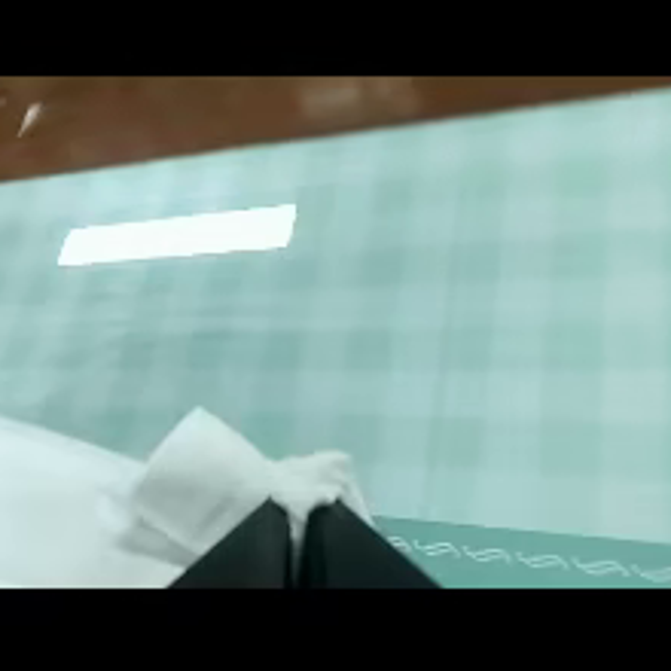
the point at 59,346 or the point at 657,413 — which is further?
the point at 59,346

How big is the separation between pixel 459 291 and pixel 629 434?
0.170 metres

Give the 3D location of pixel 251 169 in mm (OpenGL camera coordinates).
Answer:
(-85, 169, -715)

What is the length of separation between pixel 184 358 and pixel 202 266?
0.098 m

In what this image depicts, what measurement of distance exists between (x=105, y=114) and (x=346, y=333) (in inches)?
18.14

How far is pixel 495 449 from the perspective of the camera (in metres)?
0.501

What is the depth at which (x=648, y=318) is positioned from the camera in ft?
1.678

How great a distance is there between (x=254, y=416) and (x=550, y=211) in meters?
0.292

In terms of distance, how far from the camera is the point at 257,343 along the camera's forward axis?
61.6cm

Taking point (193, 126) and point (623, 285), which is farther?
point (193, 126)

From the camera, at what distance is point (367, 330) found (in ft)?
1.915

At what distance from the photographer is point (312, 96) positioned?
0.733 meters

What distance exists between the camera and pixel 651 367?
494 millimetres

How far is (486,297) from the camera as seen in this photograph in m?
0.562

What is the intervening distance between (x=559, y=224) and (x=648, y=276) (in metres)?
0.081

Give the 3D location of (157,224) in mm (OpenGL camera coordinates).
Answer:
(-186, 116, -725)

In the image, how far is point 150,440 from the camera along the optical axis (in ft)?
1.988

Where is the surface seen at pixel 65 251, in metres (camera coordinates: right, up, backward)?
(-0.295, 0.092, -0.754)

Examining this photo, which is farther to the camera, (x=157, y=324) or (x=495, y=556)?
(x=157, y=324)

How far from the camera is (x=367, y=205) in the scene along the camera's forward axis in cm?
64.5

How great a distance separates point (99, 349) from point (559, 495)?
44.2 cm
